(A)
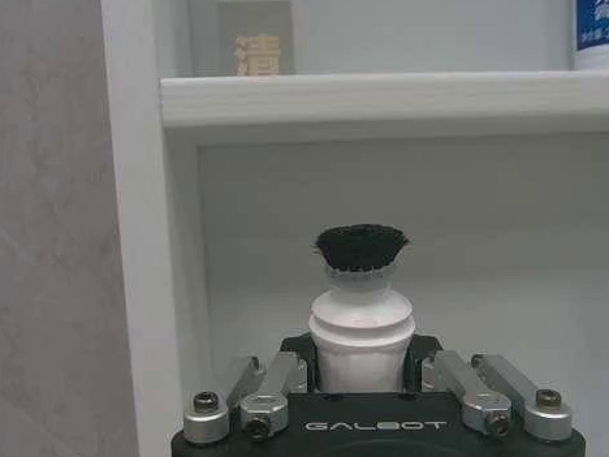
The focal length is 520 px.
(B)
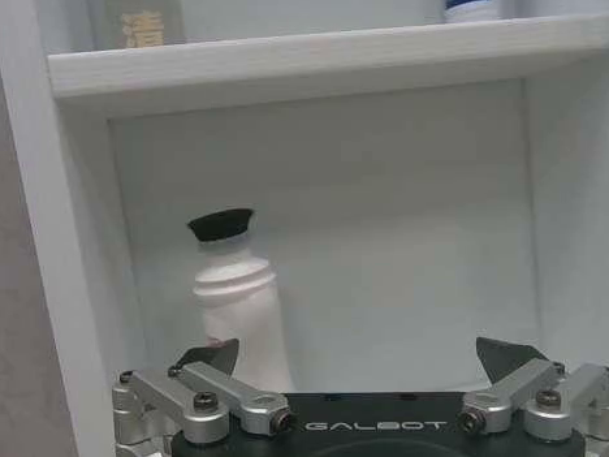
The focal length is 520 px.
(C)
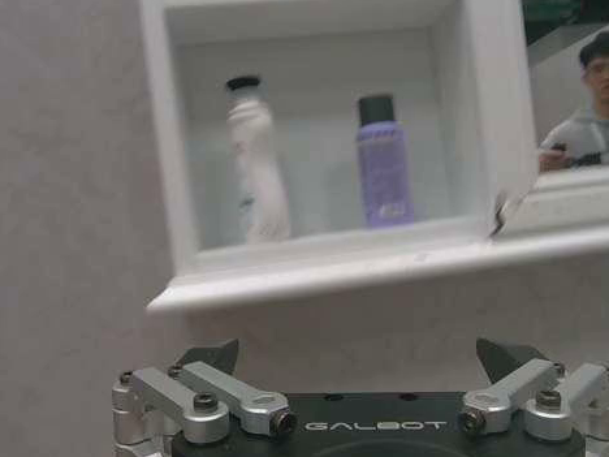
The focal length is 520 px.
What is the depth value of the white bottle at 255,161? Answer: 45.9 centimetres
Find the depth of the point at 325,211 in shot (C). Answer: 55.1 centimetres
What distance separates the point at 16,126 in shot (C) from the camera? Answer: 53.6 centimetres
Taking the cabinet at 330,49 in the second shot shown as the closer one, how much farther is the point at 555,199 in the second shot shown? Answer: 8.2 centimetres
